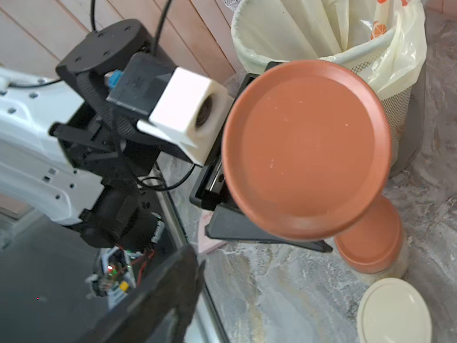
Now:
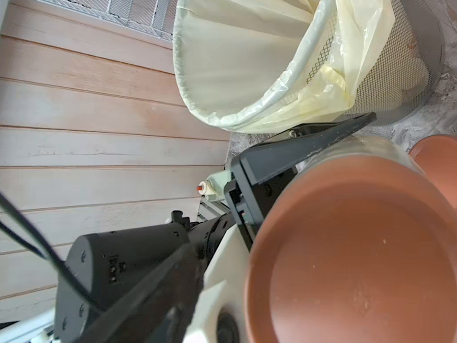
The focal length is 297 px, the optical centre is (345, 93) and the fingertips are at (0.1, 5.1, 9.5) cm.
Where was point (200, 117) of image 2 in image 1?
[238, 45]
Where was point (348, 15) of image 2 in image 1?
[392, 56]
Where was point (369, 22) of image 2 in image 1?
[401, 69]
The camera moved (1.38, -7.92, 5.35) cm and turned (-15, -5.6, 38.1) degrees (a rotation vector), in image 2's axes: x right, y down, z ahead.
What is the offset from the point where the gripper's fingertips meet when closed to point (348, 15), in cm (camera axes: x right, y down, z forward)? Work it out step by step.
In image 1: (392, 56)
Lens distortion: small
With the camera's turn undone = (392, 56) rotated by (15, 5.6, -38.1) degrees = (362, -57)
Parallax in y = -57 − 15 = -72 px
Pixels from centre = -57 − 93 = -150 px
Depth = (focal length × move down − pixels from centre × move ahead) / parallax = (297 × (-7.92) − (-150) × 5.35) / (-72) = (-2352.24 − (-802.5)) / (-72) = -1549.74 / (-72) = 21.5 cm
Right of the camera ≈ 0.2 cm
Down from the camera ≈ -5.3 cm
From the fingertips = (right, down, depth) − fingertips = (0.2, -5.3, 21.5) − (0.1, 5.1, 9.5) = (0.1, -10.4, 12.0) cm
Is that point where the fingertips would close? no
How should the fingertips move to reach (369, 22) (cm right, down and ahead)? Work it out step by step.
In image 1: (401, 69)
Lens distortion: small
With the camera's turn undone = (401, 69) rotated by (15, 5.6, -38.1) degrees = (379, -52)
Parallax in y = -52 − 22 = -74 px
Pixels from centre = -52 − 93 = -145 px
Depth = (focal length × move down − pixels from centre × move ahead) / parallax = (297 × (-7.92) − (-145) × 5.35) / (-74) = (-2352.24 − (-775.75)) / (-74) = -1576.49 / (-74) = 21.3 cm
Right of the camera ≈ 1.7 cm
Down from the camera ≈ -4.8 cm
From the fingertips = (right, down, depth) − fingertips = (1.7, -4.8, 21.3) − (0.1, 5.1, 9.5) = (1.6, -9.9, 11.8) cm
Is that point where the fingertips would close? no
